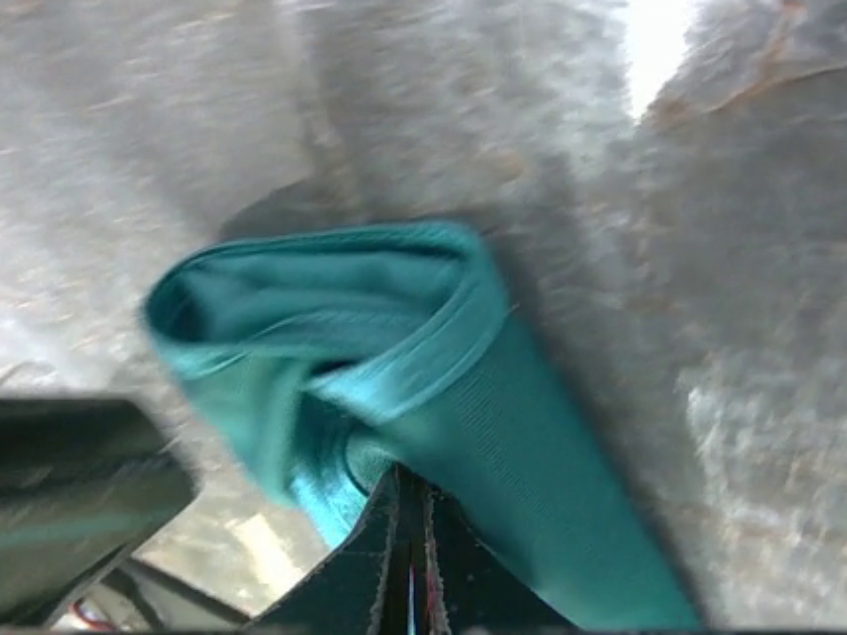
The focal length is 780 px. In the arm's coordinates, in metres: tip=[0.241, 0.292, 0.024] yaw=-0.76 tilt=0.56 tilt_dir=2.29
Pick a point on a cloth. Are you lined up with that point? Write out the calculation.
Cloth: pixel (341, 353)
Spot straight below the gripper: (452, 436)
Error right in the image ≈ -0.012 m
Error up in the image ≈ 0.034 m
Image right, in the arm's axes = (cos(yaw), sin(yaw)) = (cos(-0.76), sin(-0.76)) = (0.725, -0.689)
Image up, in the arm's axes = (-sin(yaw), cos(yaw)) = (0.689, 0.725)
Move = error right × image right + error up × image up = -0.012 × (0.725, -0.689) + 0.034 × (0.689, 0.725) = (0.015, 0.033) m
New position = tip + move = (0.241, 0.292) + (0.015, 0.033) = (0.256, 0.325) m
Distance to move = √(0.015² + 0.033²) = 0.036 m
Lined up (within 0.02 m)? 0.036 ≥ 0.02, so no
